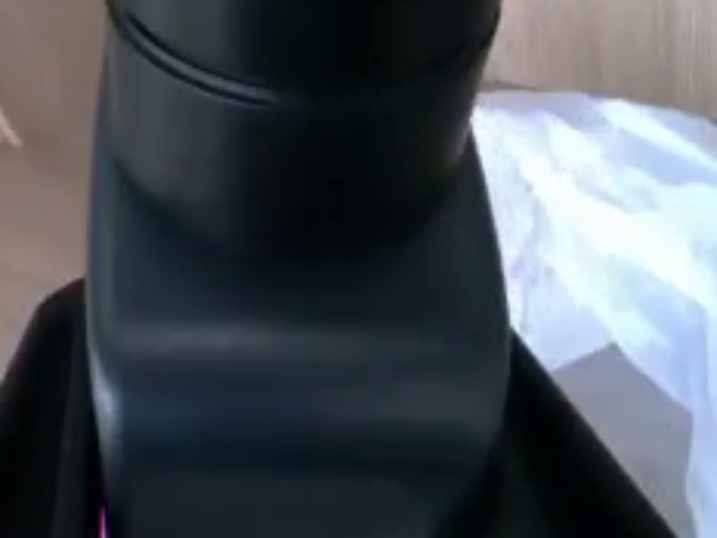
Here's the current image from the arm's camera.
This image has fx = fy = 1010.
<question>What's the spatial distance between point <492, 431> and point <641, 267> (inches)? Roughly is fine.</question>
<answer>Around 12 in.</answer>
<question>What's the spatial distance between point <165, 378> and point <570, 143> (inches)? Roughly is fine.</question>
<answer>Around 13 in.</answer>
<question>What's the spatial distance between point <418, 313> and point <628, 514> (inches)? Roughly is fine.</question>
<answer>Around 1 in.</answer>
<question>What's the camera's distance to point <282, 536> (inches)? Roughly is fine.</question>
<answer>4 in.</answer>
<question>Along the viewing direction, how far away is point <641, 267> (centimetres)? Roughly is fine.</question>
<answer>39 cm or so.</answer>
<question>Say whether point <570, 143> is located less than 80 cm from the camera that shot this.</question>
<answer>yep</answer>
